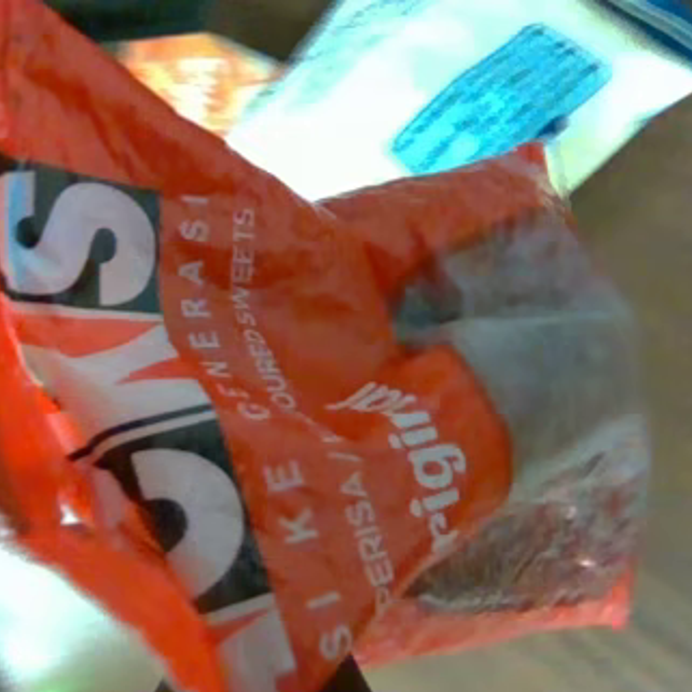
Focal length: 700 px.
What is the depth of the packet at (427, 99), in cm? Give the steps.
Physical size ~ 13.3 cm
Endpoints: (257, 99), (680, 99)
Apparent size = 680 - 257 = 423 px
Distance from the camera = focal length * physical size / apparent size = 700 * 13.3 / 423 = 22.0 cm
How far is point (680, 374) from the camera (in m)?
0.220
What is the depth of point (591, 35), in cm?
20.7
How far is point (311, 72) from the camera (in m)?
0.239
